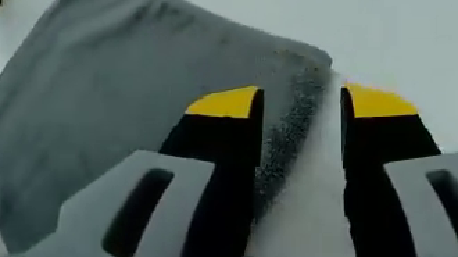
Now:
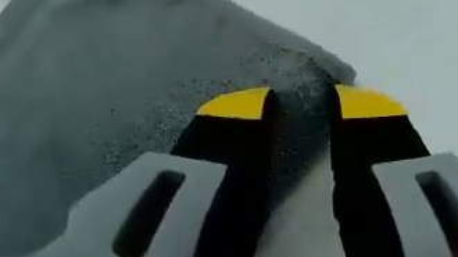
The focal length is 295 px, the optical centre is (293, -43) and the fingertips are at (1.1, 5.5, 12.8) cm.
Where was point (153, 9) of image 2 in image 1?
[159, 38]
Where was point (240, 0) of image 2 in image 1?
[239, 21]
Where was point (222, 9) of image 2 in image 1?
[223, 29]
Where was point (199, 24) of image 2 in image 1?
[203, 46]
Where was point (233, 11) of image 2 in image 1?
[234, 30]
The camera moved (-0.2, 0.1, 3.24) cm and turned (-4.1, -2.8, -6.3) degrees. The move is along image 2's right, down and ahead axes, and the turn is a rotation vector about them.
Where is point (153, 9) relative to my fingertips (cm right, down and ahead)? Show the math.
In image 1: (159, 38)
Lens distortion: too large to triangulate
Estimated depth ~ 19.5 cm
Right of the camera ~ -10.2 cm
Down from the camera ~ 3.7 cm
Offset = (right, down, depth) - fingertips = (-10.2, 3.7, 19.5) - (1.1, 5.5, 12.8) = (-11.3, -1.8, 6.7) cm
Is that point where the fingertips would close? no
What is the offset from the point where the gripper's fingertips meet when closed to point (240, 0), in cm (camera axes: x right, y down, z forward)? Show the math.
In image 1: (239, 21)
Lens distortion: small
Without the rotation = (239, 21) rotated by (4.1, 2.8, 6.3) degrees = (249, -7)
Shift in x = 249 - 240 = 9 px, too small to triangulate
Estimated depth ~ 18.8 cm
Right of the camera = (x - centre x) * depth / focal length = (240 - 293) * 18.8 / 295 = -3.4 cm
Down from the camera = (y - centre y) * depth / focal length = (0 - (-43)) * 18.8 / 295 = 2.7 cm
Offset = (right, down, depth) - fingertips = (-3.4, 2.7, 18.8) - (1.1, 5.5, 12.8) = (-4.5, -2.8, 6.0) cm
Is that point where the fingertips would close? no
